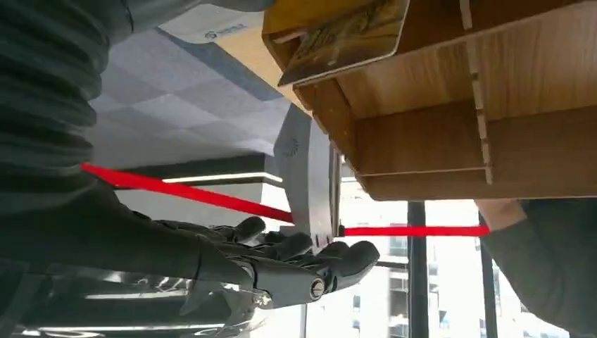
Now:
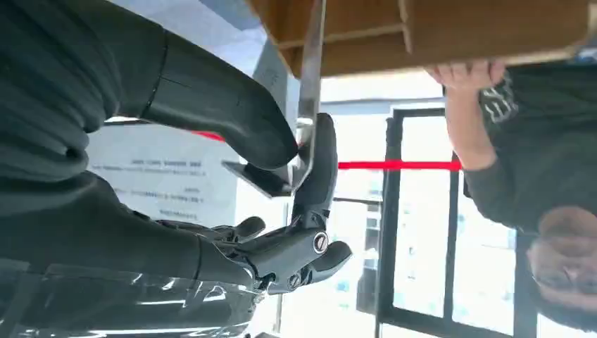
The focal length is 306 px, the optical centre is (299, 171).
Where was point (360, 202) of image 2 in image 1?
[385, 266]
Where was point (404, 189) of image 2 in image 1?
[430, 249]
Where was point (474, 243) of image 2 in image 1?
[514, 309]
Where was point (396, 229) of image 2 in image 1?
[425, 291]
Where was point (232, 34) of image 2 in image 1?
[253, 105]
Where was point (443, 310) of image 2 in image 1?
out of view
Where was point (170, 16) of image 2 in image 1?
[196, 90]
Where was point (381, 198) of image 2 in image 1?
[406, 261]
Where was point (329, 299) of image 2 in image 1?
out of view
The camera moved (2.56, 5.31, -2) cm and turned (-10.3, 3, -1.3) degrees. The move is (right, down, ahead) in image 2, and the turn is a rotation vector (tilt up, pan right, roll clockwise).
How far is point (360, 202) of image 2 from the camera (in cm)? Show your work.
Match in image 1: (385, 266)
Lens distortion: small
Corrected for the turn = (385, 266) rotated by (10.3, -3, 1.3) degrees = (364, 209)
Disparity in y = 209 − 202 = 7 px, too small to triangulate
Depth by eye ≈ 357.9 cm
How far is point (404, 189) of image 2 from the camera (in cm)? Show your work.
Match in image 1: (430, 249)
Lens distortion: small
Corrected for the turn = (430, 249) rotated by (10.3, -3, 1.3) degrees = (407, 194)
Disparity in y = 194 − 189 = 5 px, too small to triangulate
Depth by eye ≈ 340.2 cm
